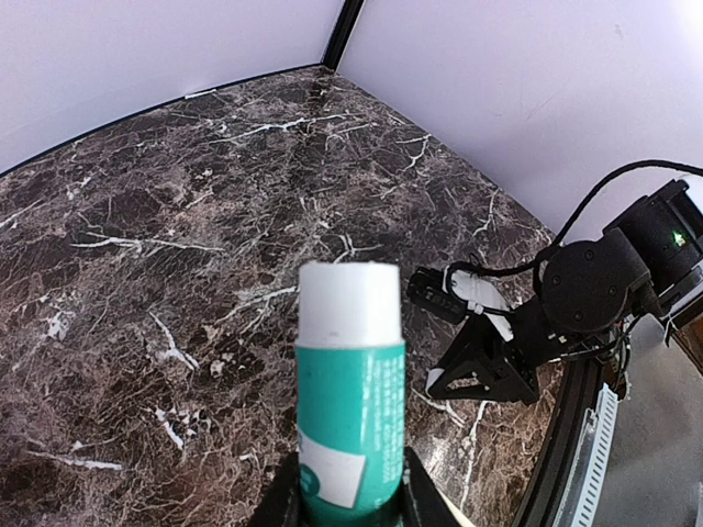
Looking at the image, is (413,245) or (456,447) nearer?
(456,447)

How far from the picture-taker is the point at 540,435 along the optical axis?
0.377 m

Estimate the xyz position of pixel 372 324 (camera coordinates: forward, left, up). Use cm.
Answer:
(7.3, -0.6, -1.2)

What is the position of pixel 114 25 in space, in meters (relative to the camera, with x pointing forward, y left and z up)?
(0.363, 0.299, 0.314)

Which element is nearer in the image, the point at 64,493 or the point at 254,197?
the point at 64,493

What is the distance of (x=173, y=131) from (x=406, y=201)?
1.174 feet

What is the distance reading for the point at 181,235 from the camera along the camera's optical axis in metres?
0.382

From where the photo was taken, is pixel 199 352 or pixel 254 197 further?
pixel 254 197

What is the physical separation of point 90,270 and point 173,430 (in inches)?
7.06

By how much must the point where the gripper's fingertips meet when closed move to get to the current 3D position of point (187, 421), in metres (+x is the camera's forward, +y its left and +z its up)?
(0.184, 0.130, -0.075)

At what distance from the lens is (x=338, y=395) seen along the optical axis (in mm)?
70

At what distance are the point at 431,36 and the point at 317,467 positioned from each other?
2.696ft

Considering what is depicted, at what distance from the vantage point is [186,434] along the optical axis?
26.9cm

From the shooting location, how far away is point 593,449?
382 mm

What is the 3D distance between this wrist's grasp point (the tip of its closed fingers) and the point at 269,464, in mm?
224

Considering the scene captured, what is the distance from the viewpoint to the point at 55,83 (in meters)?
0.348

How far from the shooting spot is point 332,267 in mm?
75

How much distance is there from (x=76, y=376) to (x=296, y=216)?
304 millimetres

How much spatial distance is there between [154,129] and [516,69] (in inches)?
25.55

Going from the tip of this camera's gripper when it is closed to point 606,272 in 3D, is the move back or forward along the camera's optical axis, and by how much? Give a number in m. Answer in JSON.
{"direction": "forward", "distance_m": 0.101}

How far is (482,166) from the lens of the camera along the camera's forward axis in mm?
760

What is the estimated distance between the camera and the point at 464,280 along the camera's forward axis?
30.1 cm

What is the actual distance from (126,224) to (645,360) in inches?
33.57

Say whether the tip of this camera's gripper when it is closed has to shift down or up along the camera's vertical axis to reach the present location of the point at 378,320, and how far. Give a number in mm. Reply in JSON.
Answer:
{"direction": "up", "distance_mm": 43}

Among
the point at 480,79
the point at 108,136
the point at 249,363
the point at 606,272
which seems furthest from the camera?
the point at 480,79

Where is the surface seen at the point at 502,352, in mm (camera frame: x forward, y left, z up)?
(272, -126, -69)

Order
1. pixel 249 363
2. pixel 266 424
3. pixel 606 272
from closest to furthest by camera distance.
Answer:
pixel 606 272 < pixel 266 424 < pixel 249 363
